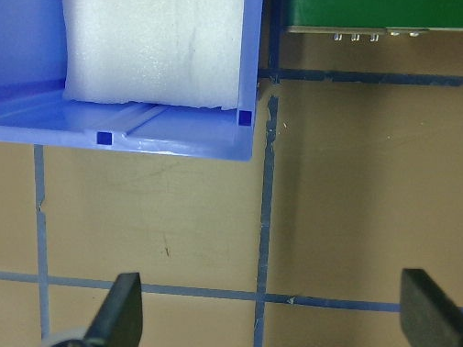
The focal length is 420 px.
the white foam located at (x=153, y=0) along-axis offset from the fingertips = 242 mm.
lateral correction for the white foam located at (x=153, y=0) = Left.
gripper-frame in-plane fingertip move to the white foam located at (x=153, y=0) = Left: 86 mm, then up: 149 mm.
